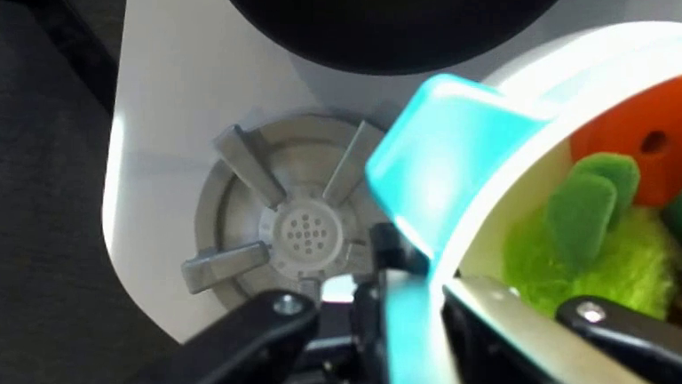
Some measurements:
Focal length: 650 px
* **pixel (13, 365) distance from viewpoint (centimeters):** 128.4
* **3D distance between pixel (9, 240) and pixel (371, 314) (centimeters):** 129.7
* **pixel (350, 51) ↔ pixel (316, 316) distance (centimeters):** 18.8
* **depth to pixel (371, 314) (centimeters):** 12.1
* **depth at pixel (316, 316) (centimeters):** 11.5
